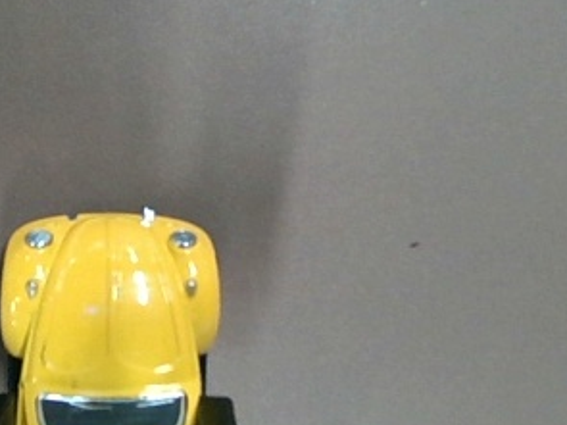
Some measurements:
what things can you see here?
a yellow toy car on a grey surface
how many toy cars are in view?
just one
In this picture, how far from the camera is the car at pixel [110, 418]?
It's 5.4 inches away.
How much is the distance from the car at pixel [110, 418] to the point at [523, 366]?
approx 4.2 inches
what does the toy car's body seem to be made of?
shiny painted metal or plastic
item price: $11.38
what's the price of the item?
the item costs $11.38.
